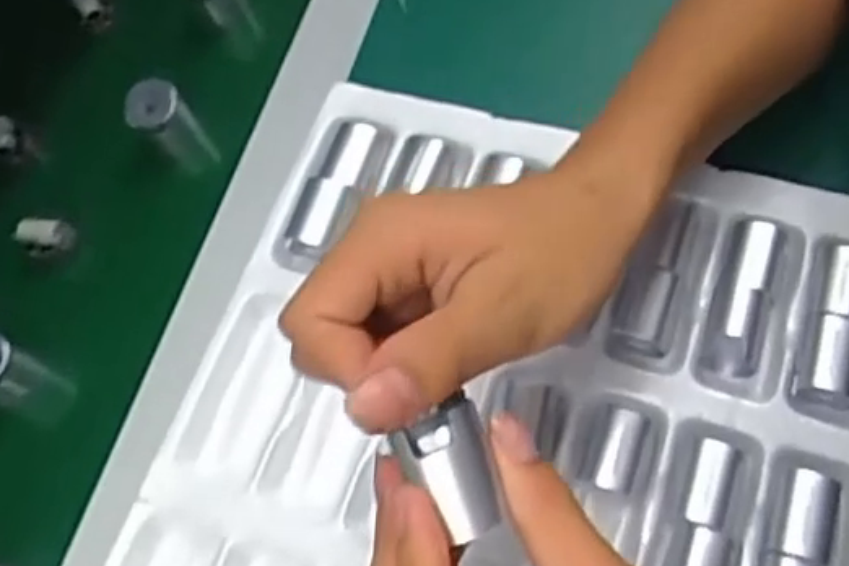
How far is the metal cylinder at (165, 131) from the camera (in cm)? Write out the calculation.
Opposite edges: (136, 82), (197, 174)
Real size ≈ 6.5 cm
Size in the image = √((197 - 136)² + (174 - 82)²) = 110 px
Focal length ≈ 950 px
Depth = focal length × real size / size in the image = 950 × 6.5 / 110 = 56.1 cm
